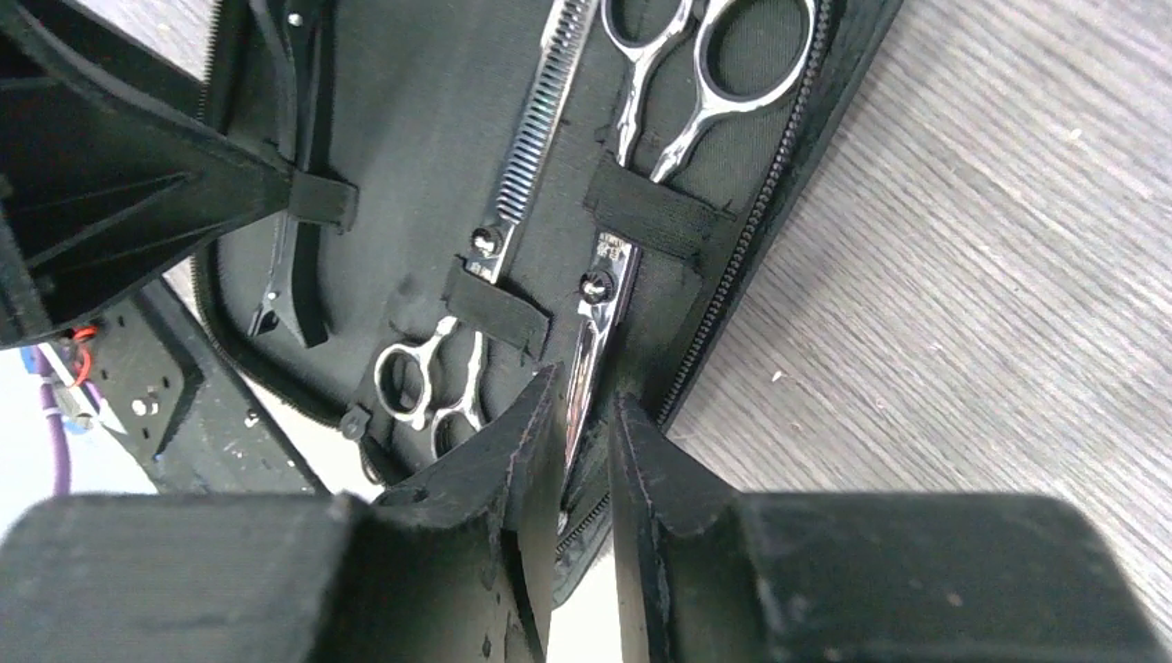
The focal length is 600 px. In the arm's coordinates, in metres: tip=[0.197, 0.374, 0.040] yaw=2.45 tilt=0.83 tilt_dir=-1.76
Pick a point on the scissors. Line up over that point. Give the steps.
Scissors: pixel (608, 279)
Spot straight below the gripper: (603, 387)
Gap right in the image ~ 0.001 m
Gap up in the image ~ 0.029 m
Image right, in the arm's axes = (cos(yaw), sin(yaw)) = (cos(2.45), sin(2.45)) = (-0.770, 0.638)
Image up, in the arm's axes = (-sin(yaw), cos(yaw)) = (-0.638, -0.770)
Move = gap right * image right + gap up * image up = 0.001 * (-0.770, 0.638) + 0.029 * (-0.638, -0.770) = (-0.019, -0.022) m
New position = tip + move = (0.197, 0.374) + (-0.019, -0.022) = (0.178, 0.352) m
Distance to move = sqrt((-0.019)**2 + (-0.022)**2) = 0.029 m
Lined up to begin with (within 0.02 m)? 0.029 >= 0.02, so no
